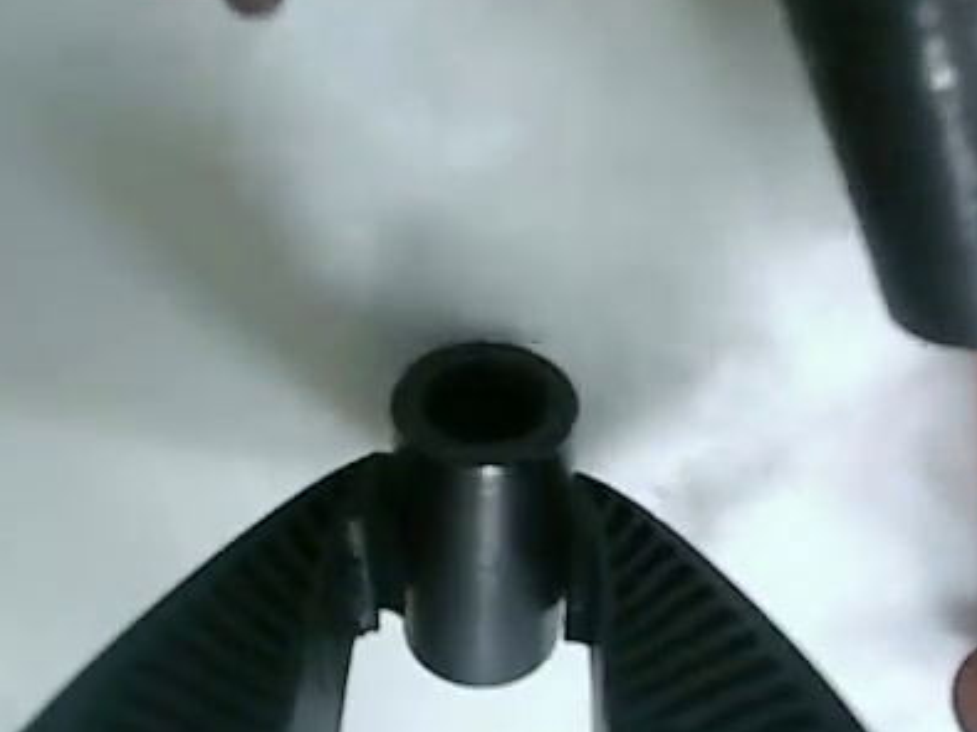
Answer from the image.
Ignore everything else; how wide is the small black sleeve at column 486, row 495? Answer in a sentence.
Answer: It's about 0.018 metres across.
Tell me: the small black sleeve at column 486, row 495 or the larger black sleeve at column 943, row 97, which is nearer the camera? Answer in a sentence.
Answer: The larger black sleeve is closer to the camera.
